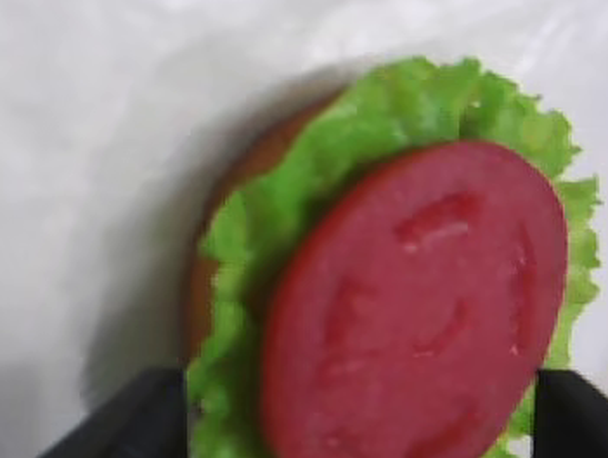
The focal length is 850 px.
Input: Estimate the distance that separates the spot at pixel (297, 425) and the spot at pixel (570, 47). (Unit: centimetres) Digits only.
Output: 12.3
Input: Can the camera see the lettuce leaf right now? Reply YES or NO.
Output: YES
Input: how far between the spot at pixel (465, 257) and the red tomato slice near (409, 316)
(Unit: centimetres) Digits only. If something is missing from the image, reply "N/A".
Output: 1.7
Input: How much distance separates the camera from the spot at pixel (267, 347) (centimetres)? Digits only.
Output: 15.9
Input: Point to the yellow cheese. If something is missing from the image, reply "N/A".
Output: N/A
